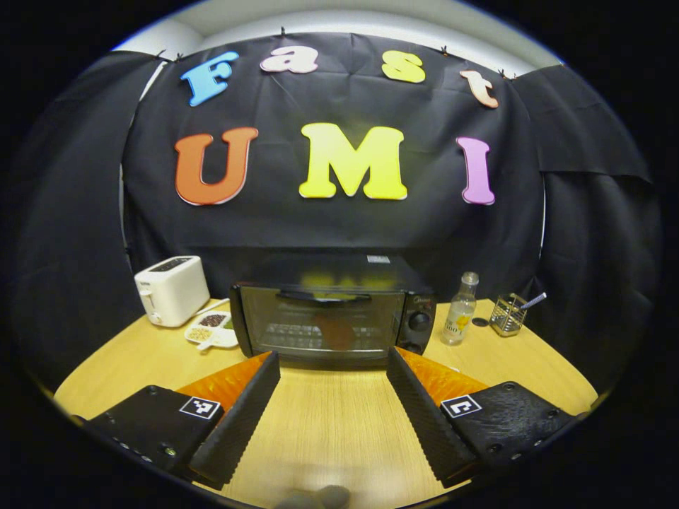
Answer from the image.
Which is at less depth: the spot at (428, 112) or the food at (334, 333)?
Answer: The food at (334, 333).
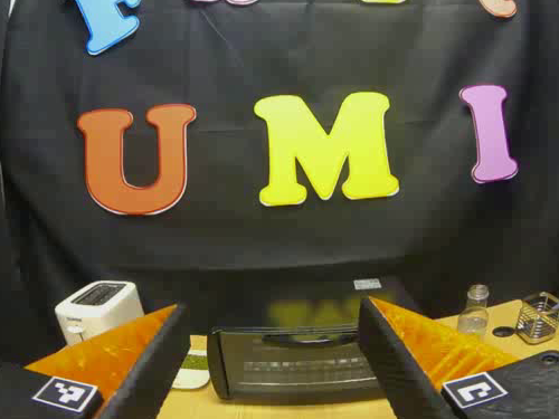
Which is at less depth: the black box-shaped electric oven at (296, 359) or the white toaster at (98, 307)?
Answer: The black box-shaped electric oven.
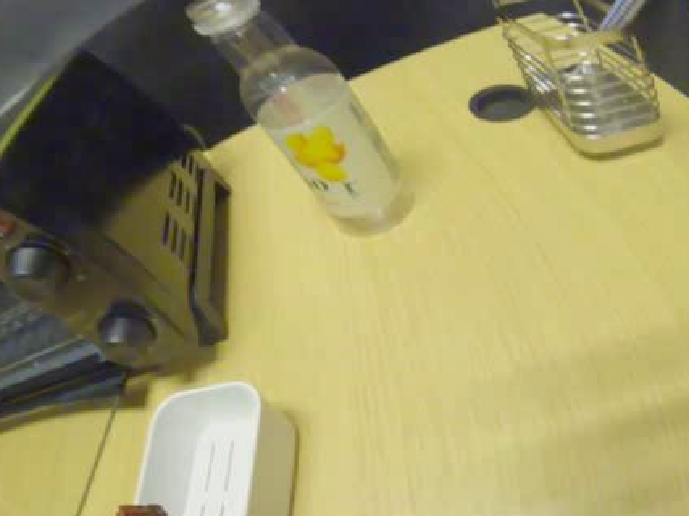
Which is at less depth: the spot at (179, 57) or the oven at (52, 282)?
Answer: The oven at (52, 282).
